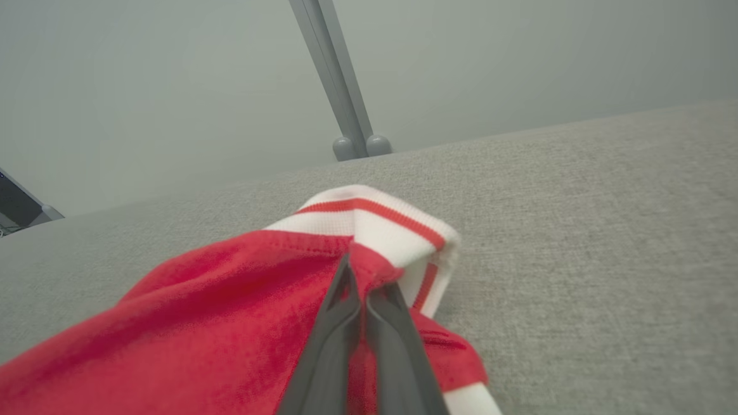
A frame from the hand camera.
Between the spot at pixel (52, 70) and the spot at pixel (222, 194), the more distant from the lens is the spot at pixel (52, 70).
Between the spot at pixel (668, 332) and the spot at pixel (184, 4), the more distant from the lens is the spot at pixel (184, 4).
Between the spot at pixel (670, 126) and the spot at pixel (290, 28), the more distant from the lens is the spot at pixel (290, 28).
